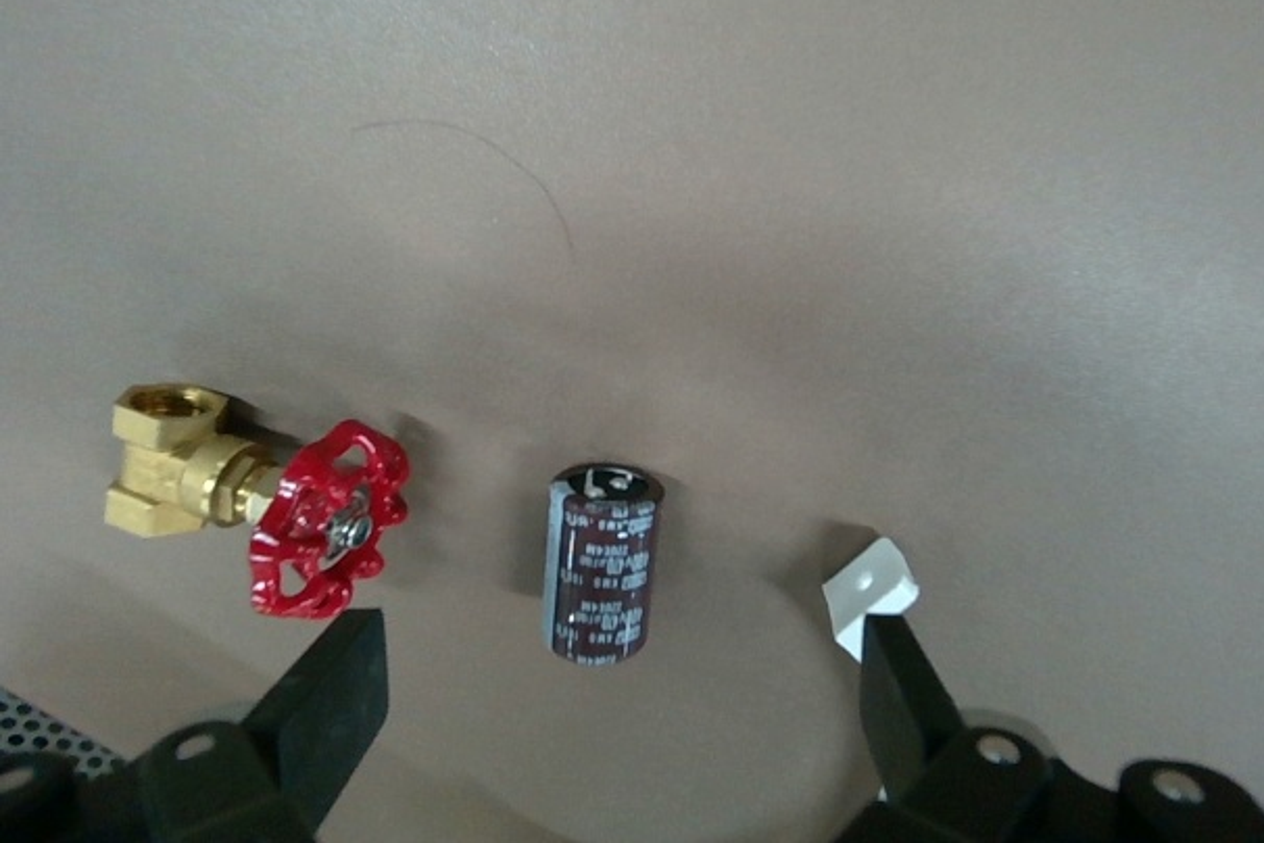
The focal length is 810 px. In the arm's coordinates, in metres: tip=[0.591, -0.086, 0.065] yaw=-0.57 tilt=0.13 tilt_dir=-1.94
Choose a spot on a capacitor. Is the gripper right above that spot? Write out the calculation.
Capacitor: at (605, 508)
Where the gripper would land: (629, 558)
Offset right in the image: about -0.006 m
Offset up in the image: about 0.014 m
Image right, in the arm's axes = (cos(yaw), sin(yaw)) = (cos(-0.57), sin(-0.57)) = (0.842, -0.540)
Image up, in the arm's axes = (-sin(yaw), cos(yaw)) = (0.540, 0.842)
Move = offset right * image right + offset up * image up = -0.006 * (0.842, -0.540) + 0.014 * (0.540, 0.842) = (0.003, 0.015) m
Target = tip + move = (0.591, -0.086) + (0.003, 0.015) = (0.594, -0.071) m
Distance to move = sqrt(0.003^2 + 0.015^2) = 0.015 m
Lined up (within 0.02 m)? 0.015 < 0.02, so yes
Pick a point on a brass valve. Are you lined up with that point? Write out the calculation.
Brass valve: at (192, 476)
Where the gripper would land: (629, 558)
Offset right in the image: about -0.109 m
Offset up in the image: about 0.024 m
Image right, in the arm's axes = (cos(yaw), sin(yaw)) = (cos(-0.57), sin(-0.57)) = (0.842, -0.540)
Image up, in the arm's axes = (-sin(yaw), cos(yaw)) = (0.540, 0.842)
Move = offset right * image right + offset up * image up = -0.109 * (0.842, -0.540) + 0.024 * (0.540, 0.842) = (-0.079, 0.079) m
Target = tip + move = (0.591, -0.086) + (-0.079, 0.079) = (0.512, -0.007) m
Distance to move = sqrt((-0.079)^2 + 0.079^2) = 0.112 m
Lined up (within 0.02 m)? 0.112 >= 0.02, so no
